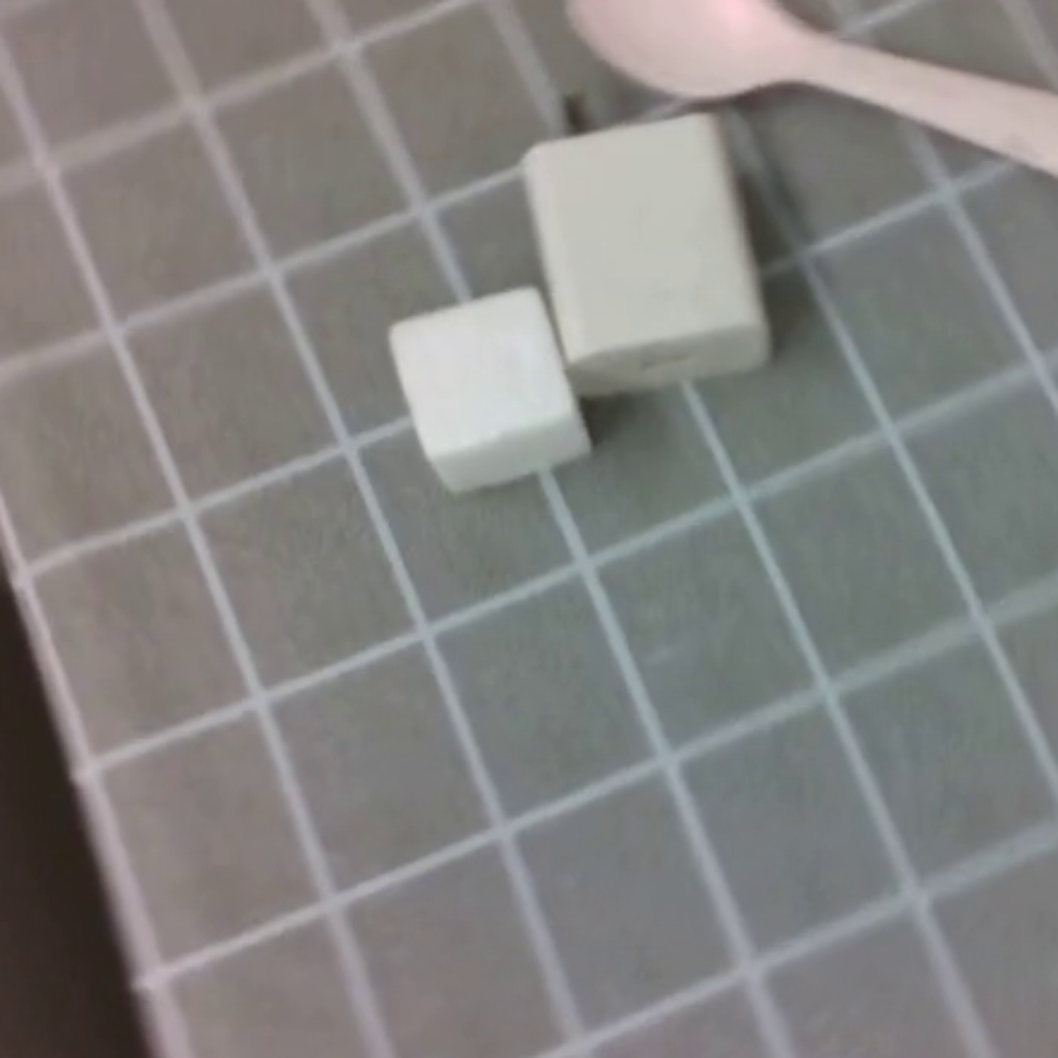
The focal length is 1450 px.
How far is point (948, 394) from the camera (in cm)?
35.6
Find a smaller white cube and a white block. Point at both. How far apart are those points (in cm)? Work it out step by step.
Smaller white cube: pixel (490, 385), depth ≈ 32.4 cm
White block: pixel (641, 248), depth ≈ 33.1 cm
Difference in the image plane ≈ 4.6 cm
Depth difference = 33.1 - 32.4 = 0.7 cm
Distance = √(difference in the image plane² + depth difference²) = √(4.6² + 0.7²) = 4.7 cm
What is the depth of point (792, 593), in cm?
34.4
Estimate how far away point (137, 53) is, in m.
0.370
